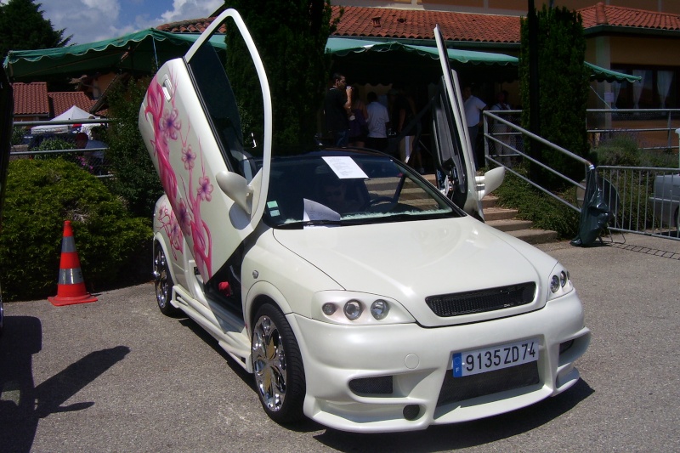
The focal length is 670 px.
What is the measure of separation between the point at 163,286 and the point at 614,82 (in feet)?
51.0

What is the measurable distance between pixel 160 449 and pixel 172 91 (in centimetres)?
260

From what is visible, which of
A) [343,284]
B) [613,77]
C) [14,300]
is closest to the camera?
[343,284]

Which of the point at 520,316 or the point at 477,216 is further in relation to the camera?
the point at 477,216

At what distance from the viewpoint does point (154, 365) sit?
5.14 m

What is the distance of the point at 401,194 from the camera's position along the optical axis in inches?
203

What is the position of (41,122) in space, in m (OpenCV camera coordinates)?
(-3.92, -1.36, 8.73)

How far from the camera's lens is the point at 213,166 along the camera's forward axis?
15.0 ft

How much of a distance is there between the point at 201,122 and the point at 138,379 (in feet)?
6.29

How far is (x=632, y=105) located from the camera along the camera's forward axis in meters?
19.7

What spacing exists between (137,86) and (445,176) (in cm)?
535

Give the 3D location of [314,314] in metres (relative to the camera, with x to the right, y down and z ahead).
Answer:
(-0.13, 0.47, 3.57)

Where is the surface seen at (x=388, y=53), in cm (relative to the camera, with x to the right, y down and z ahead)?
(91, -329, 1262)

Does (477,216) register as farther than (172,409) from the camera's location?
Yes

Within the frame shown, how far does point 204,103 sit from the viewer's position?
4.77 m

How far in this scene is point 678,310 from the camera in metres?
6.23

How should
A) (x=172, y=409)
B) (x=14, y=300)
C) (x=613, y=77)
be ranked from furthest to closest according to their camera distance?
(x=613, y=77) → (x=14, y=300) → (x=172, y=409)

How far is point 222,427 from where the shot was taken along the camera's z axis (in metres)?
3.96

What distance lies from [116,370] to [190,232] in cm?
120

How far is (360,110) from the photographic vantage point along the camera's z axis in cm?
1226

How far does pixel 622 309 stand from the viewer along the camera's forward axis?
6.32 m

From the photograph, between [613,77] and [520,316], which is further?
[613,77]

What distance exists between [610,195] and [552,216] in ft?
2.94
